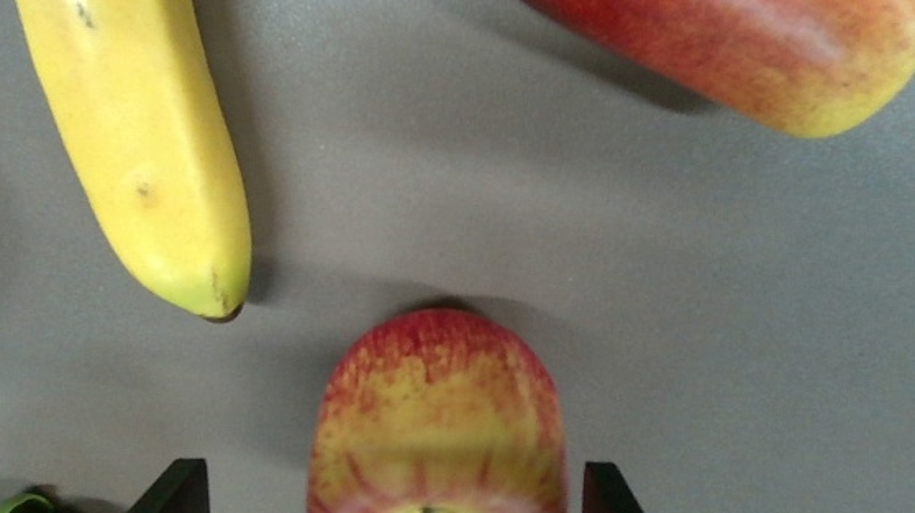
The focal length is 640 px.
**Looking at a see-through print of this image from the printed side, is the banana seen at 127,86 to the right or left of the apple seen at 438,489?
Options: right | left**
left

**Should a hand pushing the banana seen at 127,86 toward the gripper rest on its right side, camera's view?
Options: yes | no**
no

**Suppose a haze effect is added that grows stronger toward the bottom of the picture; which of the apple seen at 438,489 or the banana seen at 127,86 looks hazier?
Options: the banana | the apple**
the apple

